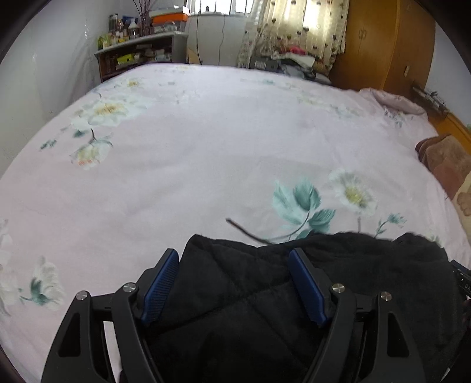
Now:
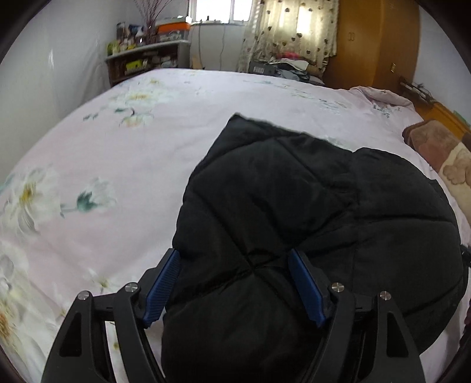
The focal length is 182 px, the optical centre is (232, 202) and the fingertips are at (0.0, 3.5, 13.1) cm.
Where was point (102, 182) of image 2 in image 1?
[48, 267]
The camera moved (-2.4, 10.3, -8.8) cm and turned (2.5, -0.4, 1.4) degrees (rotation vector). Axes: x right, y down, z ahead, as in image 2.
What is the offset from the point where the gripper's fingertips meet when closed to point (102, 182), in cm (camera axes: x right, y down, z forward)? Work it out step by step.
Match in image 1: (48, 267)
Lens distortion: too large to triangulate
Estimated depth ≈ 19.2 cm
Right of the camera ≈ -16.9 cm
Down from the camera ≈ -2.6 cm
From the fingertips = (right, down, depth) - fingertips = (-16.9, -2.6, 19.2) - (0.0, 3.5, 13.1) = (-16.9, -6.1, 6.1) cm
Between the fingers? no
